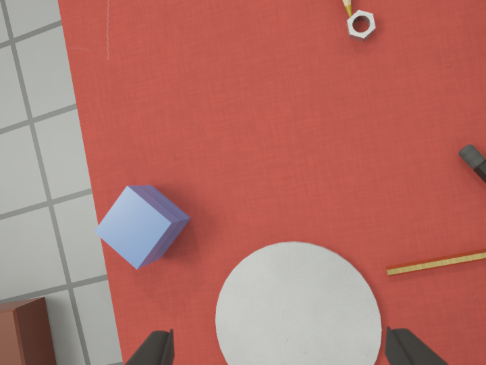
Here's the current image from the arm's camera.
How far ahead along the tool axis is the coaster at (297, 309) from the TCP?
Roughly 0.094 metres.

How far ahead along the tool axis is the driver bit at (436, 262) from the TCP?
Roughly 0.087 metres.

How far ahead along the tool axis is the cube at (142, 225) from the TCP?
Roughly 0.096 metres.

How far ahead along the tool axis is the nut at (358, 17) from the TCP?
Roughly 0.127 metres.

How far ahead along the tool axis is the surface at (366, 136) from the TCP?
Roughly 0.115 metres.

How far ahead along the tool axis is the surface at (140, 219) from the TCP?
Roughly 0.097 metres.

